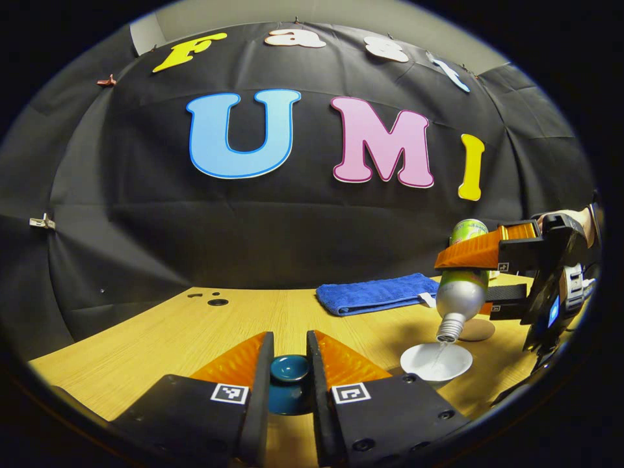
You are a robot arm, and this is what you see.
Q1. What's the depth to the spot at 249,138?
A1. 489 millimetres

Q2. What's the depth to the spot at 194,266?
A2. 537 millimetres

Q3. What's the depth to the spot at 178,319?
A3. 319 millimetres

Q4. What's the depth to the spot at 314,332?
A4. 132 millimetres

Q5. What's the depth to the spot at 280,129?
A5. 500 millimetres

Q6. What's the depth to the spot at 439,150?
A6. 589 millimetres

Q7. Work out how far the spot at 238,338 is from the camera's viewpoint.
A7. 283 millimetres

